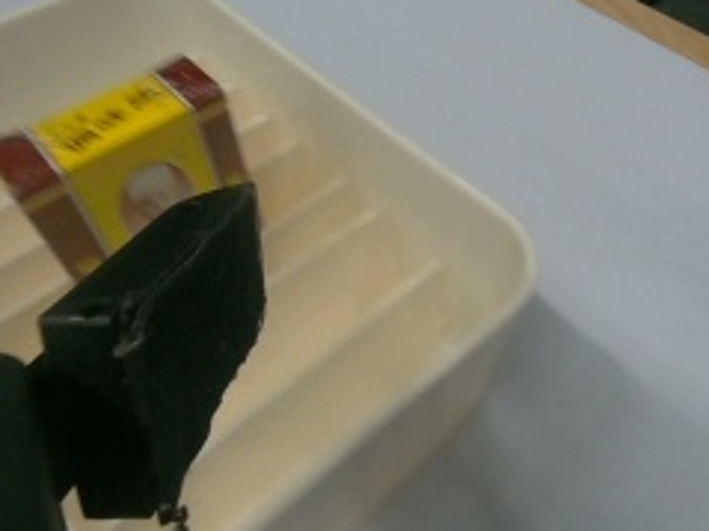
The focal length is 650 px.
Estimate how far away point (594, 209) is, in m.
0.32
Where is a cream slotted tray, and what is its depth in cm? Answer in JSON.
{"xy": [398, 256], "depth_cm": 24.3}
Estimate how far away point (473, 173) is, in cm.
33.6
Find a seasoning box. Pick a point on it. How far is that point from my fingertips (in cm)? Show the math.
Where the fingertips would meet: at (503, 241), depth: about 11.2 cm
Seasoning box: at (137, 149), depth: about 17.1 cm
Forward = object depth - fingertip depth = 17.1 - 11.2 = 5.9 cm
Right of the fingertips: about -9.3 cm
Down from the fingertips: about -2.0 cm
Straight-line distance = sqrt(forward^2 + right^2 + down^2) = sqrt(5.9^2 + (-9.3)^2 + (-2.0)^2) = 11.2 cm
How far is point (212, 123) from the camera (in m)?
0.18
